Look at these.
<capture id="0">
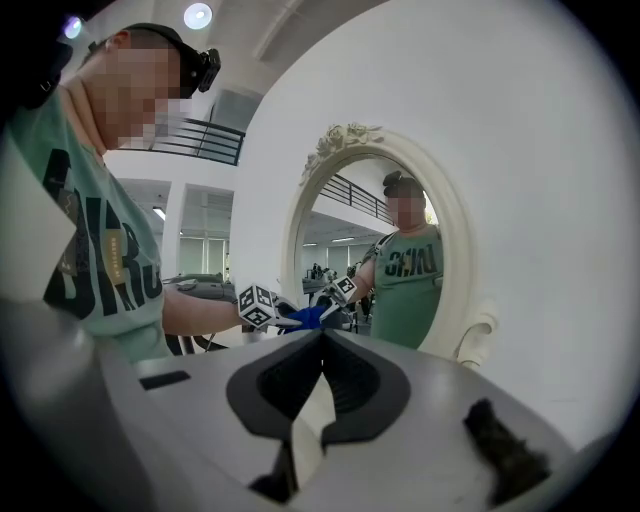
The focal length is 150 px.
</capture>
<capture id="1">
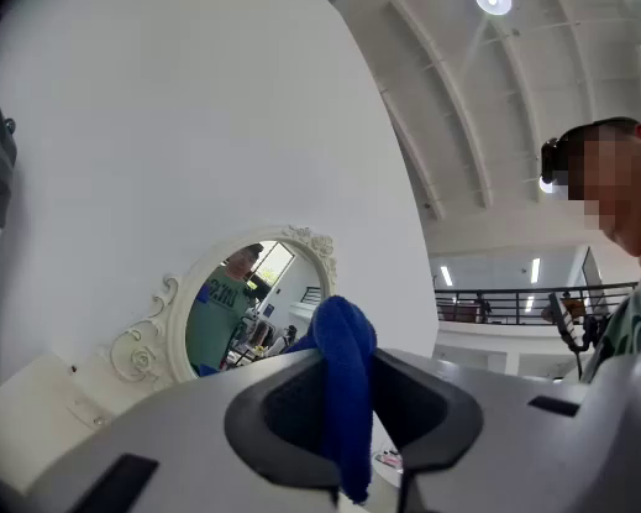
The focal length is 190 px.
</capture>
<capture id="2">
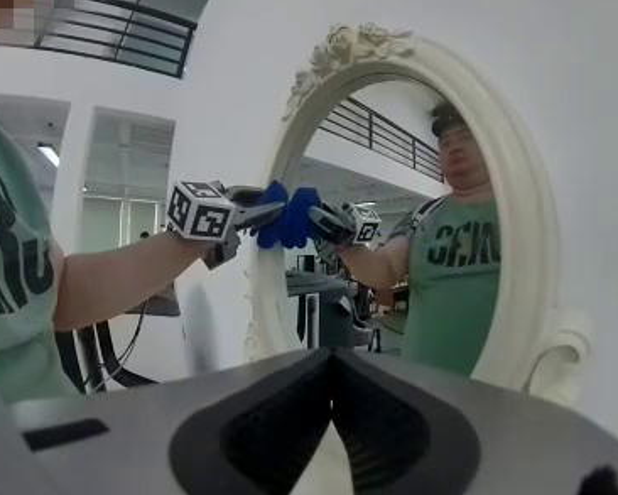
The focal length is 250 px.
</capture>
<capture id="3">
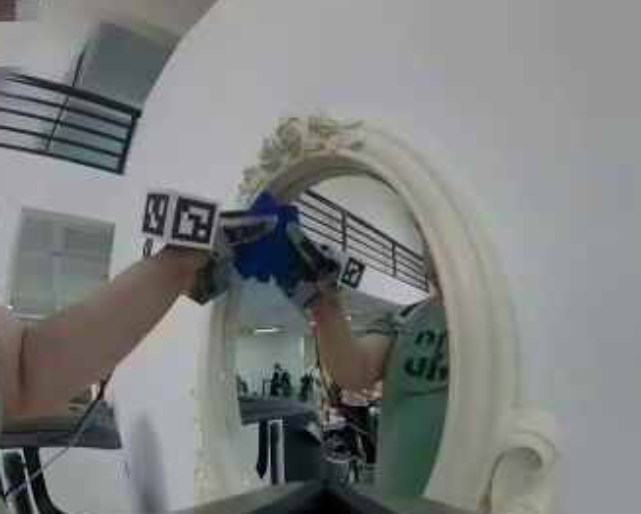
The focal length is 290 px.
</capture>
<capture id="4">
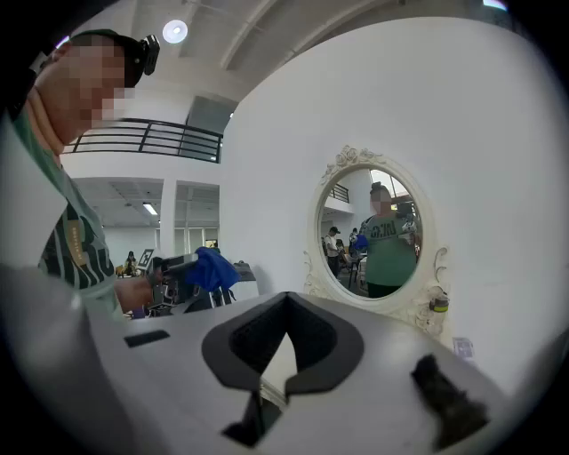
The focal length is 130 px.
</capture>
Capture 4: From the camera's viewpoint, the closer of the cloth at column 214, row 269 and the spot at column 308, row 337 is the spot at column 308, row 337.
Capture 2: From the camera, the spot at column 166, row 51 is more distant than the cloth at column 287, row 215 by 67.4 in.
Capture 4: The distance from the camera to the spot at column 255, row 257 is 45.3 in.
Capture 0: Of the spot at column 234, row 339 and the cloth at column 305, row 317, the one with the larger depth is the spot at column 234, row 339.
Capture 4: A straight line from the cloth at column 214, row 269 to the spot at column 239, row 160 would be 64.3 in long.
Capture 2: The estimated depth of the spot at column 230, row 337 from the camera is 31.8 in.
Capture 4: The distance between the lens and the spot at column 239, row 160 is 60.5 in.
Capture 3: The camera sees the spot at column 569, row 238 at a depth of 8.2 in.
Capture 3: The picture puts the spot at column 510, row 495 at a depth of 6.1 in.
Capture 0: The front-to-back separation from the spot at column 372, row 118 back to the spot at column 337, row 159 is 4.1 in.
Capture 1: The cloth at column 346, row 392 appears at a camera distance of 3.3 in.
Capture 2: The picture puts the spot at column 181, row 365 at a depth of 32.8 in.
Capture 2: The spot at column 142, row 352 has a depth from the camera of 29.2 in.
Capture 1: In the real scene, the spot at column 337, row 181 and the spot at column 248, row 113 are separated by 18.9 in, point to point.
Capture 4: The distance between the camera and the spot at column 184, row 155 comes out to 87.8 in.
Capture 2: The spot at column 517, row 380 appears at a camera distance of 6.8 in.
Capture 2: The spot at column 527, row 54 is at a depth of 6.4 in.
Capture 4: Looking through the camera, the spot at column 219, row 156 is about 97.8 in away.
